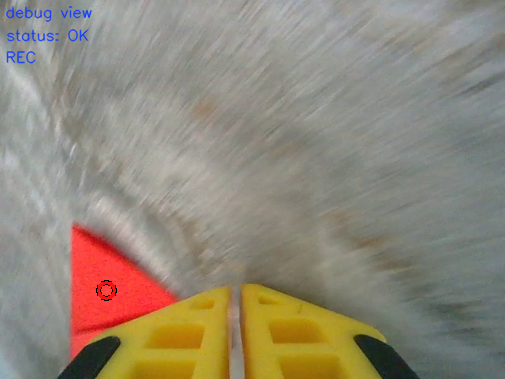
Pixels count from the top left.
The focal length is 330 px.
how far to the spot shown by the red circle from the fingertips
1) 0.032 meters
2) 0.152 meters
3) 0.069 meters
3) 0.069 meters
